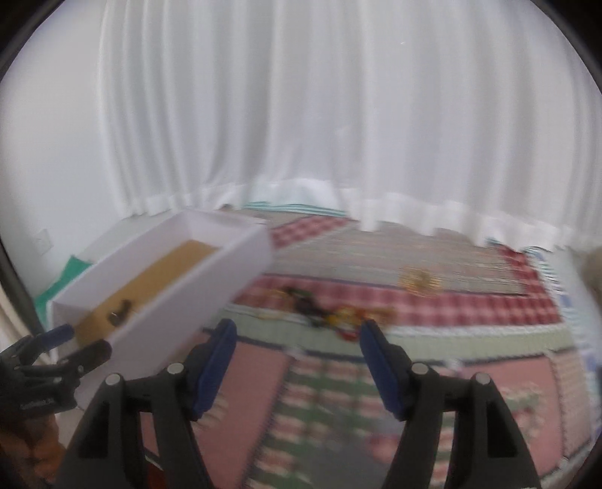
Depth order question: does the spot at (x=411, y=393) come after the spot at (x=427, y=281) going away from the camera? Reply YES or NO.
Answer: NO
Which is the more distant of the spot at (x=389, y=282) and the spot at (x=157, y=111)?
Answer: The spot at (x=157, y=111)
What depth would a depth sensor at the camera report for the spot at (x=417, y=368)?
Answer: About 72 mm
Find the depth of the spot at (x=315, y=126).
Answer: About 570 mm
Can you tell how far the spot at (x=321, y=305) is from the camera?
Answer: About 386 mm
